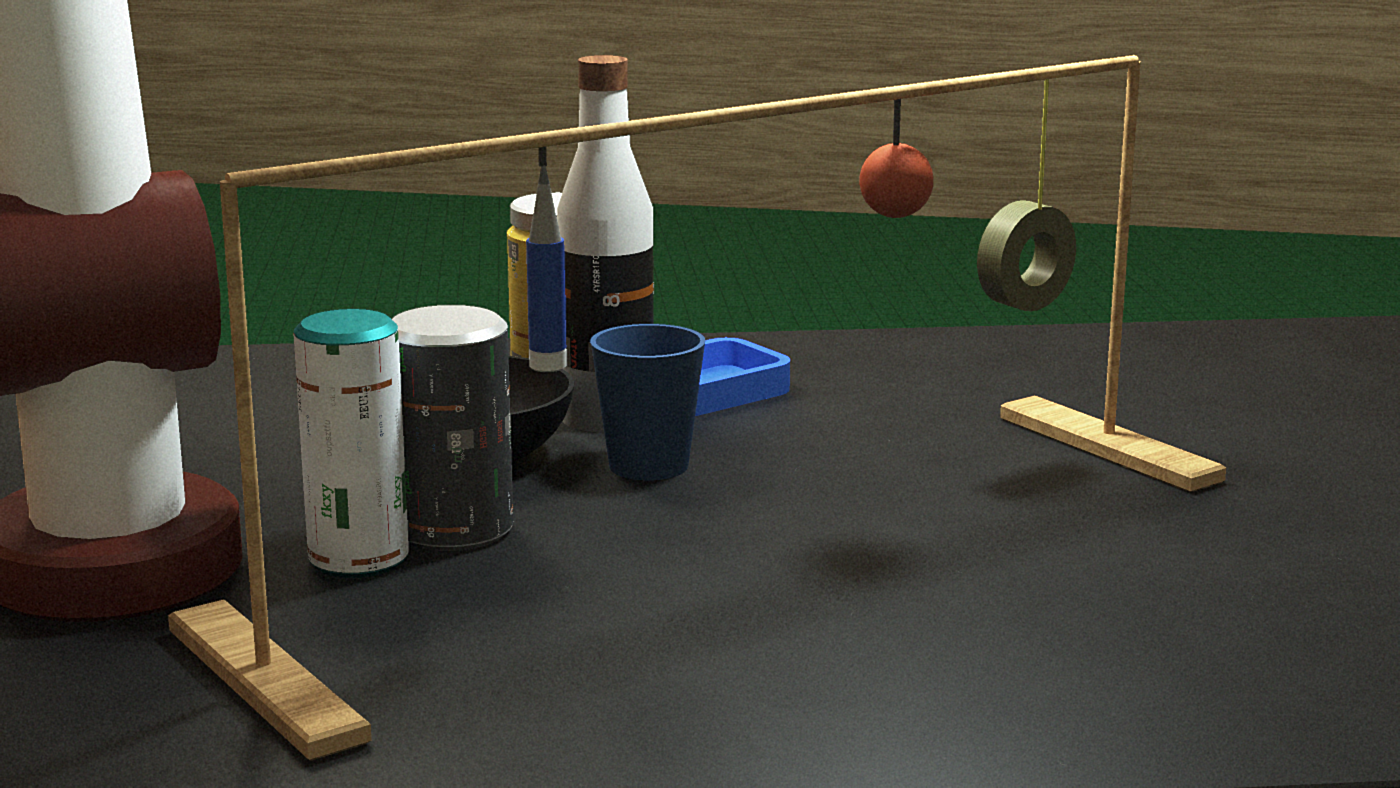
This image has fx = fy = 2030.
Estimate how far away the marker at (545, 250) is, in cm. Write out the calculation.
Physical size ≈ 9.9 cm
Edge pixels: (543, 166), (548, 371)
Size in the image = √((548 - 543)² + (371 - 166)²) = 205 px
Depth = focal length × physical size / size in the image = 2030 × 9.9 / 205 = 98.0 cm
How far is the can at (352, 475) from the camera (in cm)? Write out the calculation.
Physical size ≈ 14.0 cm
Edge pixels: (344, 309), (357, 577)
Size in the image = √((357 - 344)² + (577 - 309)²) = 268 px
Depth = focal length × physical size / size in the image = 2030 × 14.0 / 268 = 106.0 cm
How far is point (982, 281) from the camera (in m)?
1.18
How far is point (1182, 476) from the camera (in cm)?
118.6
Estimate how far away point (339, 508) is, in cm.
105.0
